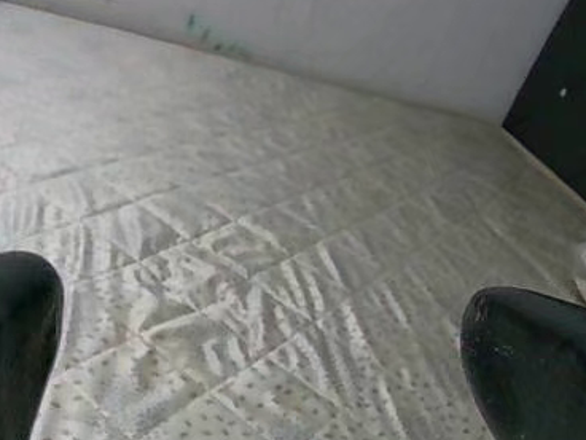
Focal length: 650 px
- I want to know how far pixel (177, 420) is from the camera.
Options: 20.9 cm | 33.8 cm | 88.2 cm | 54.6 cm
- 54.6 cm
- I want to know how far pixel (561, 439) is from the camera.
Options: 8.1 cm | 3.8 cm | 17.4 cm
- 8.1 cm
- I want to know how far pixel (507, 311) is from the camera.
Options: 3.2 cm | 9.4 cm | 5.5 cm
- 9.4 cm
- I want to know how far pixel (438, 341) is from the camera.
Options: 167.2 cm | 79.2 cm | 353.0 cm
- 79.2 cm
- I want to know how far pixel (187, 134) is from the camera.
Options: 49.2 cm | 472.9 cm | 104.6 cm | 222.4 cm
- 104.6 cm
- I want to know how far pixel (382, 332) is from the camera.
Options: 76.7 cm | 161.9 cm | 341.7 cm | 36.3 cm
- 76.7 cm
